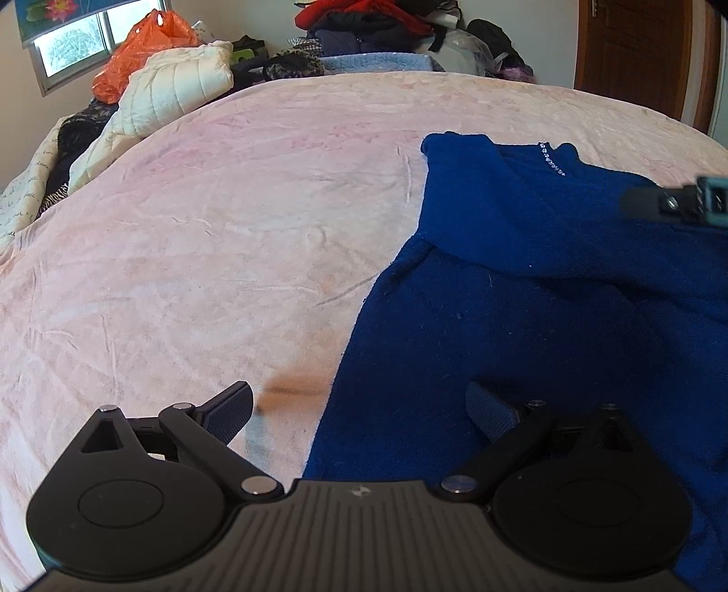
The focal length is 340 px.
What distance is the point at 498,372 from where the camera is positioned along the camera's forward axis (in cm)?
14.5

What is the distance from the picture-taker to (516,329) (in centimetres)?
15.7

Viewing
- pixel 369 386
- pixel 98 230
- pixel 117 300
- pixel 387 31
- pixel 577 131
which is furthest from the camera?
pixel 387 31

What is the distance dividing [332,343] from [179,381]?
8.8cm

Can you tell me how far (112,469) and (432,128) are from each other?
1.321ft

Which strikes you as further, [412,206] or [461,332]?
[412,206]

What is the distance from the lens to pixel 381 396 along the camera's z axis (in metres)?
0.14

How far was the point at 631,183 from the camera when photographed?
0.807 ft

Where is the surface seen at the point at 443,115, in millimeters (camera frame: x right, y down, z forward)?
(105, -238, 376)

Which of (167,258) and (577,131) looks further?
(577,131)

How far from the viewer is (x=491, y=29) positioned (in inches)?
56.43

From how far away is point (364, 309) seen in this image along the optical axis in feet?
0.58

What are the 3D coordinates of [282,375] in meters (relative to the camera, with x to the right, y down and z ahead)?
(-0.039, 0.035, 0.164)

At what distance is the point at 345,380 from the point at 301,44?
1.79 m

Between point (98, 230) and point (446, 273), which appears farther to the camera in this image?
point (98, 230)

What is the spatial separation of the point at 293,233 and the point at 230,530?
21.4cm

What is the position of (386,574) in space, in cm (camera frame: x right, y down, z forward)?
(0.4, 3.8, 3.7)

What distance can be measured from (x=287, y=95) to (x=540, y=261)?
543 mm

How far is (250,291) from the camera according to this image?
0.20m

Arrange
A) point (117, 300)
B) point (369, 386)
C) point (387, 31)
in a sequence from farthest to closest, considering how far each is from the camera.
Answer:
1. point (387, 31)
2. point (117, 300)
3. point (369, 386)

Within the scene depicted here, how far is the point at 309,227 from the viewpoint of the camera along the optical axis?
240 mm

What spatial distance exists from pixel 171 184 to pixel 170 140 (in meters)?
0.20

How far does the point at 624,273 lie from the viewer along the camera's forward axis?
0.526ft
